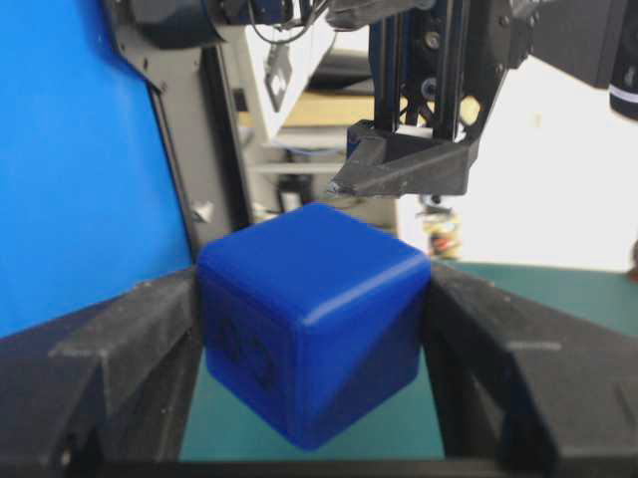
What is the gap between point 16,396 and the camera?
0.079m

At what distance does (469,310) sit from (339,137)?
2.238m

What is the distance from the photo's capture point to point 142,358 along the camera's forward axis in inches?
4.48

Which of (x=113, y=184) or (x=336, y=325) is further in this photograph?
(x=113, y=184)

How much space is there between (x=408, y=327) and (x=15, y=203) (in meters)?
0.424

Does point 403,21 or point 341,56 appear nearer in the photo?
point 403,21

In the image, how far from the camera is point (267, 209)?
7.448ft

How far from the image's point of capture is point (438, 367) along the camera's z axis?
0.448 feet

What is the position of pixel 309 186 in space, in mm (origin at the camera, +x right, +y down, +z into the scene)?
(-23, -247, 2608)

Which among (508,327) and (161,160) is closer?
(508,327)

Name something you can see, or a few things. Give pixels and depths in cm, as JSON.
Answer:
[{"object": "block", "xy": [314, 333], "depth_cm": 12.7}]

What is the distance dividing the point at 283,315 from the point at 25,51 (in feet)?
1.462

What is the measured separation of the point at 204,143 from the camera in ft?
2.551

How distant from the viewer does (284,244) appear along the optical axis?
0.479ft

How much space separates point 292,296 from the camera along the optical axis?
13.1cm

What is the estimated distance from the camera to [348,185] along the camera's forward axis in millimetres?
261

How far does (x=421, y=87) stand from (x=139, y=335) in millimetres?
248

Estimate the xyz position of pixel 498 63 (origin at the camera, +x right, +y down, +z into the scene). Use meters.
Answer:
(0.086, -0.086, 0.302)
